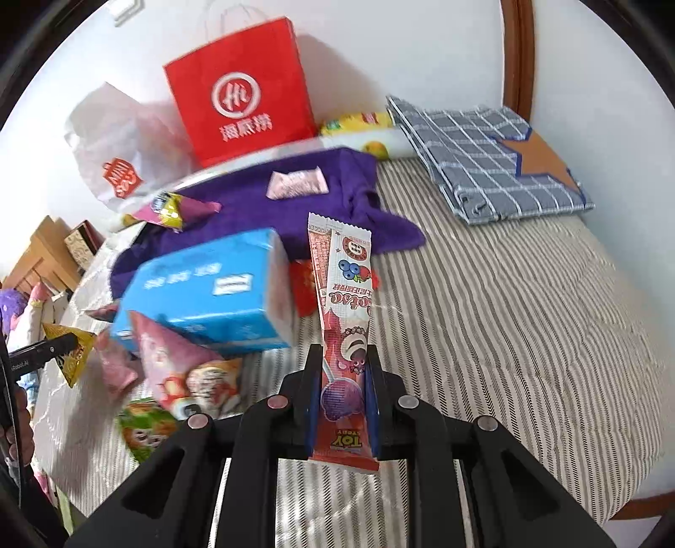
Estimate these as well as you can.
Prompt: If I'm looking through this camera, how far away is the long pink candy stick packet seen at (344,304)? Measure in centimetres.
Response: 11.5

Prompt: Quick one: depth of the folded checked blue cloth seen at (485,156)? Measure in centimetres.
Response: 30.5

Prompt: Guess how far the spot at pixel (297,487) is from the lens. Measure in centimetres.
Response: 12.7

